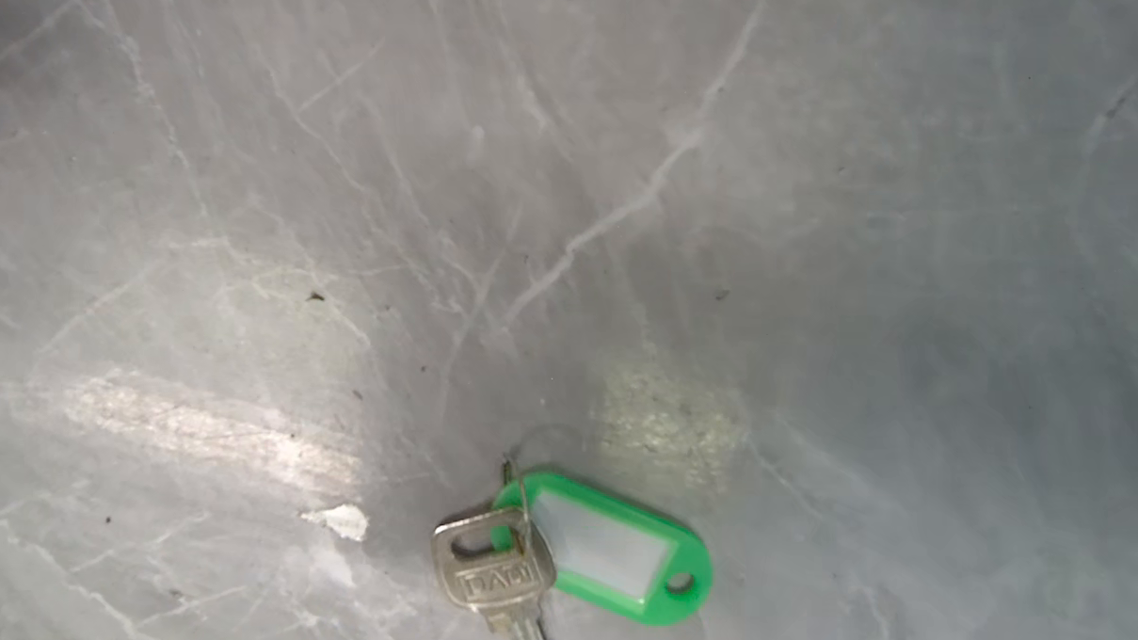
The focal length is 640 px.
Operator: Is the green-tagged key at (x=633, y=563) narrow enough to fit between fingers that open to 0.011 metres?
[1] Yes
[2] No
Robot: [2]
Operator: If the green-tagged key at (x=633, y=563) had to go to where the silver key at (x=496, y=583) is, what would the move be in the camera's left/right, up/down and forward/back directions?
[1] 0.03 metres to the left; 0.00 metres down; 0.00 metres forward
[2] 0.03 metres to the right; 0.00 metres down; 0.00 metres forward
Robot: [1]
